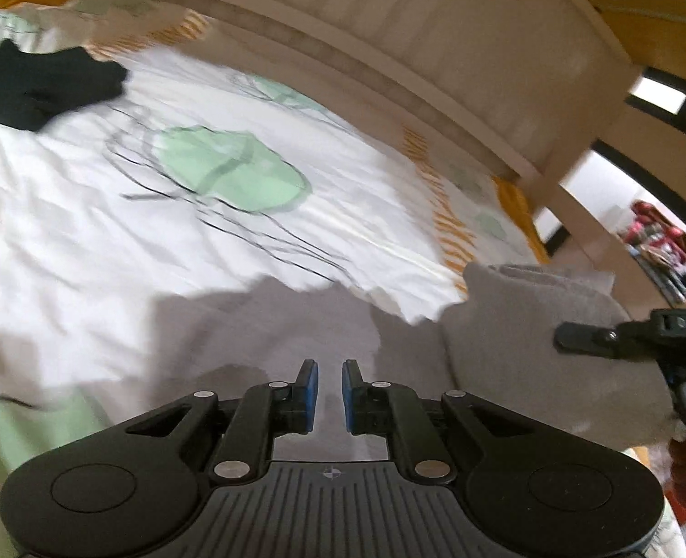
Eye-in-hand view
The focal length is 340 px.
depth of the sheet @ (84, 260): 213 mm
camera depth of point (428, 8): 901 mm
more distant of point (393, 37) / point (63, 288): point (393, 37)
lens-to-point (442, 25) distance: 939 mm
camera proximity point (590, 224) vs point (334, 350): point (334, 350)
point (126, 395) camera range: 170 mm
